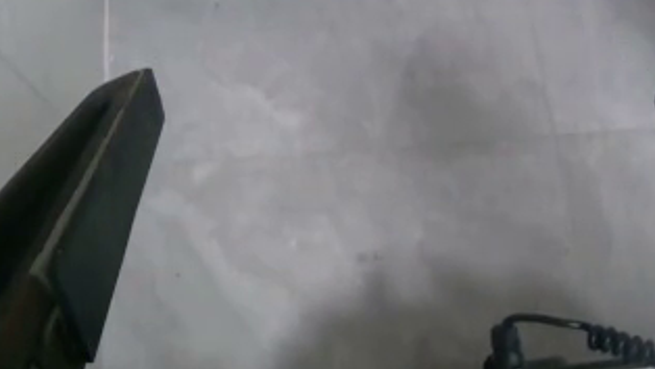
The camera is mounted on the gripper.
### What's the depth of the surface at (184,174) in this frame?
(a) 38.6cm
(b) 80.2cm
b

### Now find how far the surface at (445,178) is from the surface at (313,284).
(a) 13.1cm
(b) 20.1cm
b

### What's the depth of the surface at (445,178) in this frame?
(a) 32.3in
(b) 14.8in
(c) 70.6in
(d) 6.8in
a

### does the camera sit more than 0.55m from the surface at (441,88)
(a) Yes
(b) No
a

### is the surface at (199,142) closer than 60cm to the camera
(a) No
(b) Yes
a

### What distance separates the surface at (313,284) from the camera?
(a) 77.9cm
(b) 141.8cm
a

